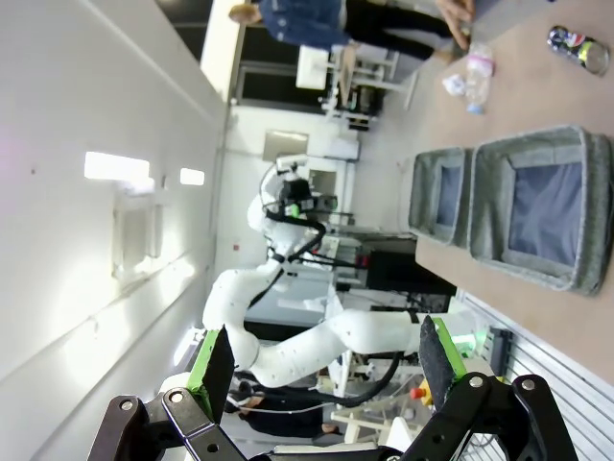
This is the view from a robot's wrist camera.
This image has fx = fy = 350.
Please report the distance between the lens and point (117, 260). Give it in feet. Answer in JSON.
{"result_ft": 8.6}
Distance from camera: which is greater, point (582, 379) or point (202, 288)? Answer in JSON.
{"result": "point (202, 288)"}
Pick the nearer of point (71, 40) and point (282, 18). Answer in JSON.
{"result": "point (71, 40)"}
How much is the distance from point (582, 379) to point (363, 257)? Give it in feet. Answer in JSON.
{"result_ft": 5.3}
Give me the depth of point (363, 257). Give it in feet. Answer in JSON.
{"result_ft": 6.8}
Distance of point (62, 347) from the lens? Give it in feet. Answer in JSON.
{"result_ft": 5.8}
